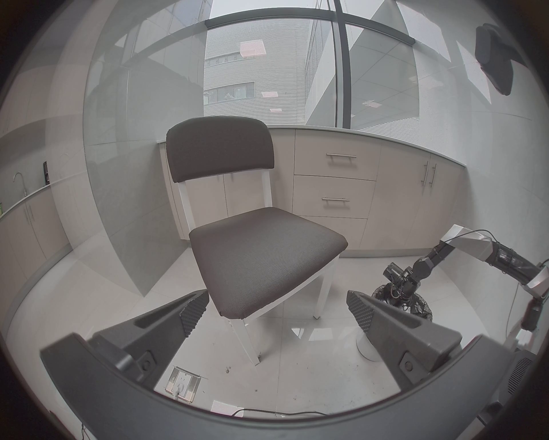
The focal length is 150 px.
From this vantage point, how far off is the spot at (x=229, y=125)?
17.3 in or so.
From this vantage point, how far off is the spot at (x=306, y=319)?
23.5 in or so.
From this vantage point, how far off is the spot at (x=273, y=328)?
22.1 in or so.
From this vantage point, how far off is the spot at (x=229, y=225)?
18.8 in or so.
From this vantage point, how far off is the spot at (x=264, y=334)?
21.1 in or so.
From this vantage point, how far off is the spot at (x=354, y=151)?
25.1 in or so.
